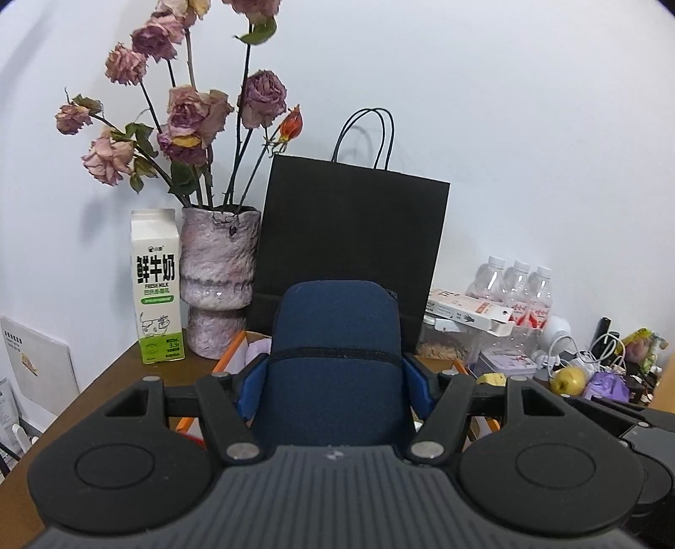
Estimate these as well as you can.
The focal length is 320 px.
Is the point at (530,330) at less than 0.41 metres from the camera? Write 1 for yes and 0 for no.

0

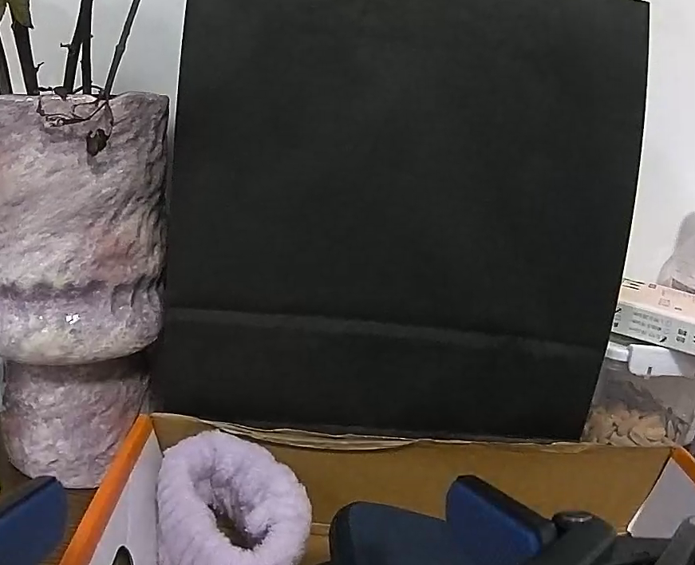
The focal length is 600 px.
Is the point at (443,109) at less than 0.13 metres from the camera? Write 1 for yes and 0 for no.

0

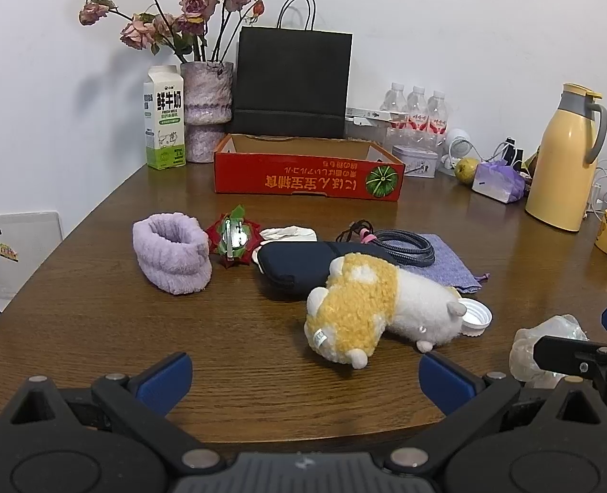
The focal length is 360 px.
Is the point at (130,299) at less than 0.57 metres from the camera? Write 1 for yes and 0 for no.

1

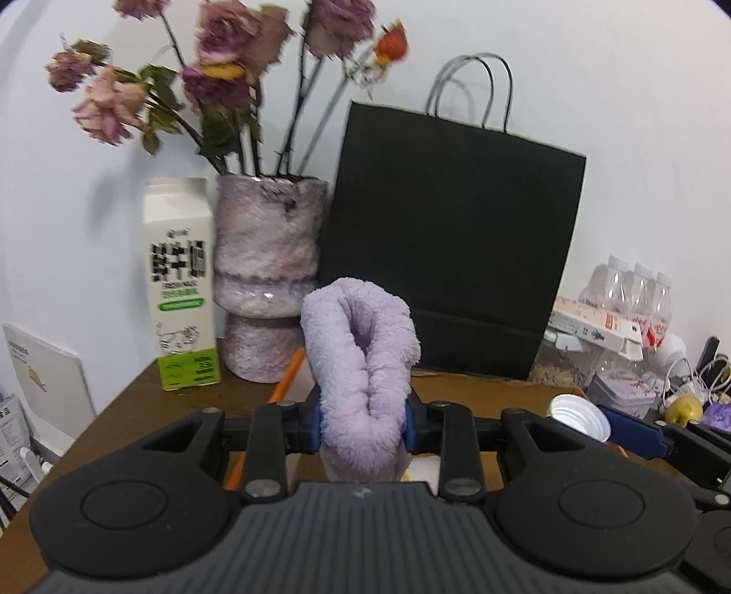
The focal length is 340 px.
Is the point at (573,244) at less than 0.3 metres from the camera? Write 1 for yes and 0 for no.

0

